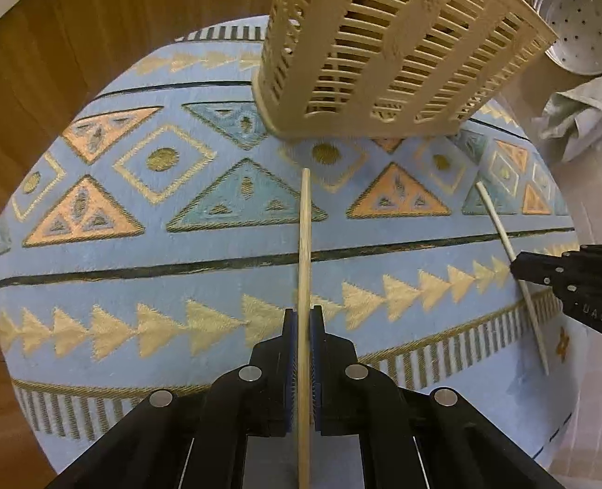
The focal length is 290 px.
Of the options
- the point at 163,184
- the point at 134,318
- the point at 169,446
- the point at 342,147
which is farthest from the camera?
the point at 342,147

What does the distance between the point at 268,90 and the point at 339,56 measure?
5.8 centimetres

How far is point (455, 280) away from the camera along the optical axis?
0.179 m

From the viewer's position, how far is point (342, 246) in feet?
0.538

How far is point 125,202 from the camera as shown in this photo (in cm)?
13.9

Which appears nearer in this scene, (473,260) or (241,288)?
(241,288)

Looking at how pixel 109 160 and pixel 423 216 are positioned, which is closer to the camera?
pixel 109 160

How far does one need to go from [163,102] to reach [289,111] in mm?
89

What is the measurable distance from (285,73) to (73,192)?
0.144m

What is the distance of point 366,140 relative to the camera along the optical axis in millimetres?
195

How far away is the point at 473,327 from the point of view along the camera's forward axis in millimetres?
172

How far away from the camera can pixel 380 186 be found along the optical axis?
185mm

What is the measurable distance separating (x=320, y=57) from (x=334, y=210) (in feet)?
0.290

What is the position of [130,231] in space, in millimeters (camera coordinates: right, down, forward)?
(-93, -7, 136)

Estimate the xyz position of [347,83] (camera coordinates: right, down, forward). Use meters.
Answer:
(0.026, -0.090, 0.141)

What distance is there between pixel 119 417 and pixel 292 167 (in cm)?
17.6

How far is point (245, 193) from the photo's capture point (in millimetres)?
159

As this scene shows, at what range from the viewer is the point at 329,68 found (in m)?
0.129

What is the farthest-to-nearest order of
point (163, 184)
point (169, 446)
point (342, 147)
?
point (342, 147)
point (163, 184)
point (169, 446)

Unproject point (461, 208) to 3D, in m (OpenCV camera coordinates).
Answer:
(0.128, -0.029, 0.201)

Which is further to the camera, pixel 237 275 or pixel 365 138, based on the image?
pixel 365 138

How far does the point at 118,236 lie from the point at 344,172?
142 millimetres

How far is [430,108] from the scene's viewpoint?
0.177 m
